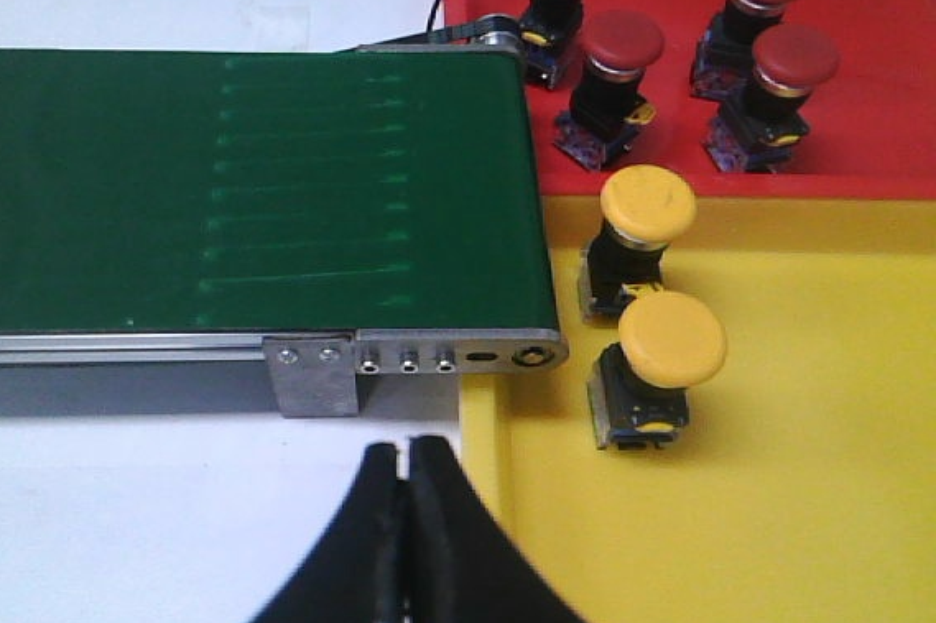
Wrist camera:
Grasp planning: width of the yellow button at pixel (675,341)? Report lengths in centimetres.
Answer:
3.7 centimetres
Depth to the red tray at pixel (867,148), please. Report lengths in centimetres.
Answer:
44.4 centimetres
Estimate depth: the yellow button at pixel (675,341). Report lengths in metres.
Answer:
0.287 metres
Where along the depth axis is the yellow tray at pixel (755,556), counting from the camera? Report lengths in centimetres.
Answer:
32.3 centimetres
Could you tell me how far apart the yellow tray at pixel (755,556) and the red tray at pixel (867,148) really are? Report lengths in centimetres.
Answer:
24.6 centimetres
